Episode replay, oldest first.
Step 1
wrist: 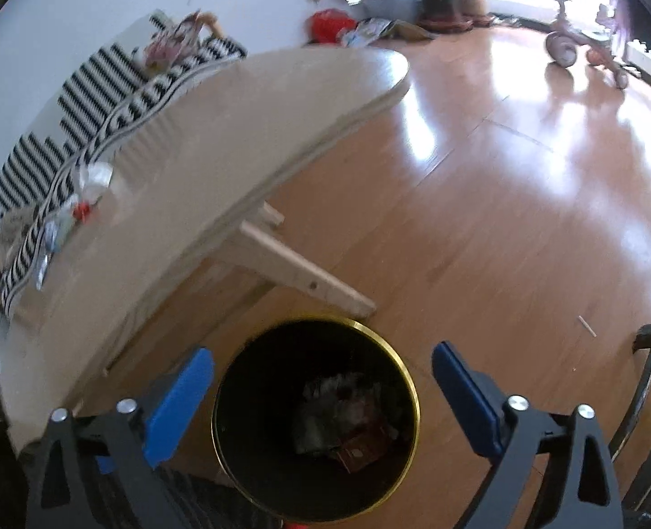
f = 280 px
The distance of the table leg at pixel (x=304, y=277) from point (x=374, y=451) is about 31.2 centimetres.
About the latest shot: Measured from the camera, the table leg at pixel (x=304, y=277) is 40.2 centimetres away.
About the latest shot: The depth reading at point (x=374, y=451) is 37.5 centimetres.
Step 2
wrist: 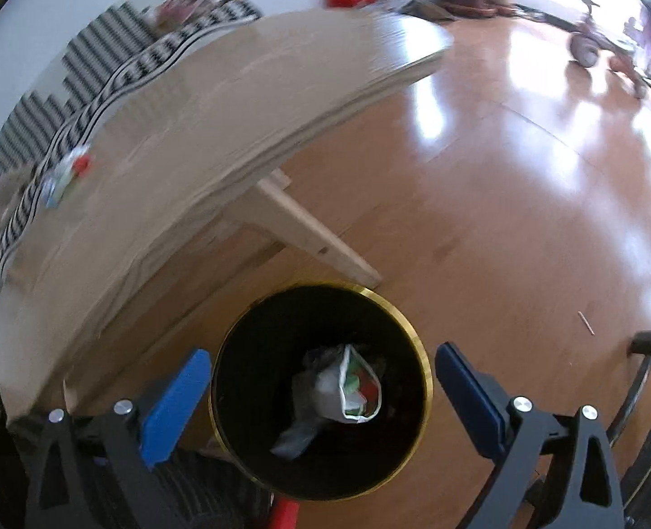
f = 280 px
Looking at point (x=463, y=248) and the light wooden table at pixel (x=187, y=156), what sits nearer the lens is the light wooden table at pixel (x=187, y=156).
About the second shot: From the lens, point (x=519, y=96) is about 74.5 centimetres away.
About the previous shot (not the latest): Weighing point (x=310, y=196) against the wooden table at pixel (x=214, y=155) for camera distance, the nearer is the wooden table at pixel (x=214, y=155).
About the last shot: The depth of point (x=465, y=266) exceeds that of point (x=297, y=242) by 19.3 centimetres.
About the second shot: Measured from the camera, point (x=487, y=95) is 77.9 centimetres away.
